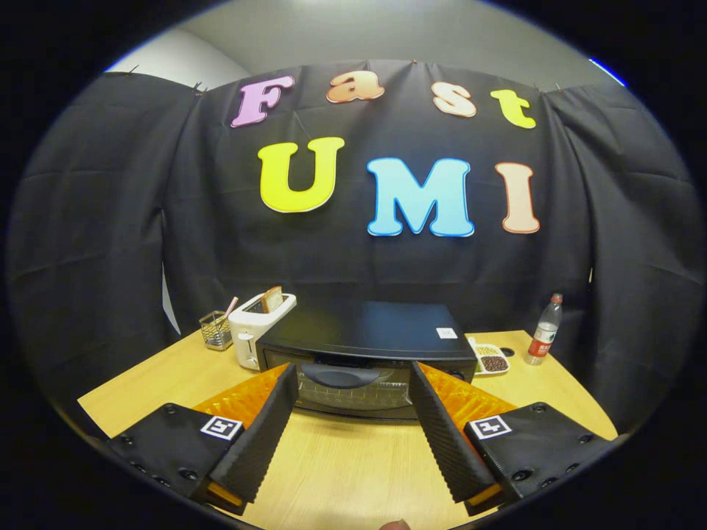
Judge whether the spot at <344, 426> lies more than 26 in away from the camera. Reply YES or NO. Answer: NO.
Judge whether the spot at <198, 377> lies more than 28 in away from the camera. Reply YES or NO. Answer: NO.
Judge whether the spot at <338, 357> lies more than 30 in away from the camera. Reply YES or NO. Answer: NO.
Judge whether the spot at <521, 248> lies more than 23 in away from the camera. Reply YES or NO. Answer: YES.
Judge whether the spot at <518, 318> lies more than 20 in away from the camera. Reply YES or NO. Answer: YES.
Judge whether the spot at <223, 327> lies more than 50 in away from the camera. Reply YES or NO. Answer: NO.
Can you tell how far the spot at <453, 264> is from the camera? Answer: 31.5 in.
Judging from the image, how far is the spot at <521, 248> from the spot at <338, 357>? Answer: 32.8 in.
